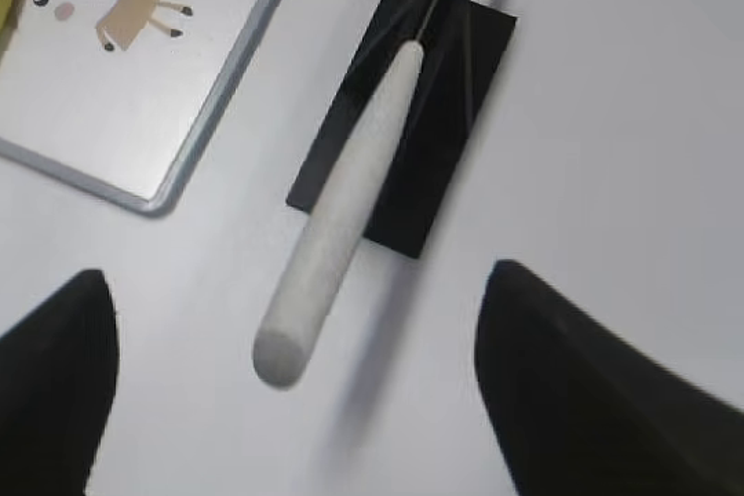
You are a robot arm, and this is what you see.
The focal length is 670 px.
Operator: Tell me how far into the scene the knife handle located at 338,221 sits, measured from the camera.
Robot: 216 mm.
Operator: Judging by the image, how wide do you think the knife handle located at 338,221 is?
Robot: 18 mm.
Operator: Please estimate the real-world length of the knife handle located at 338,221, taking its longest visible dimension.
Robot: 129 mm.
